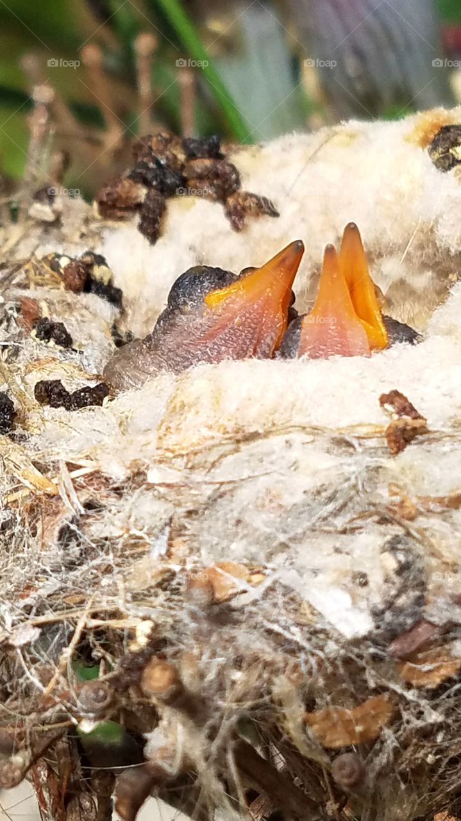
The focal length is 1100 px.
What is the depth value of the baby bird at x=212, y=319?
About 4.1 inches
